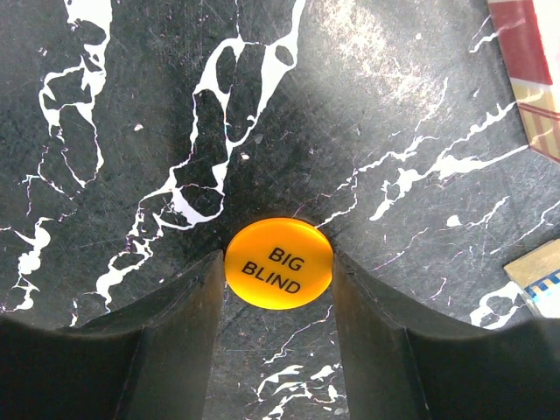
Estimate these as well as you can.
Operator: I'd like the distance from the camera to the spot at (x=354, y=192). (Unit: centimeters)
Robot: 13.8 cm
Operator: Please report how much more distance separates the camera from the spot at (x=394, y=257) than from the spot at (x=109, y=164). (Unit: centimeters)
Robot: 2.6 cm
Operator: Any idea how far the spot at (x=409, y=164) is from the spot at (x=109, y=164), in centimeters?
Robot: 11.5 cm
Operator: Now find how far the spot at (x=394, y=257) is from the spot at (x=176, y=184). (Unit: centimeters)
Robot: 9.9 cm
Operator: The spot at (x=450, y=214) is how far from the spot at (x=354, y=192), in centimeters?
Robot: 4.4 cm
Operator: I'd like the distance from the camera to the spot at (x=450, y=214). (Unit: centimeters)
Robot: 14.4 cm
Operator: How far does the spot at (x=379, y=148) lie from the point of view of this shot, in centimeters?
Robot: 12.9 cm
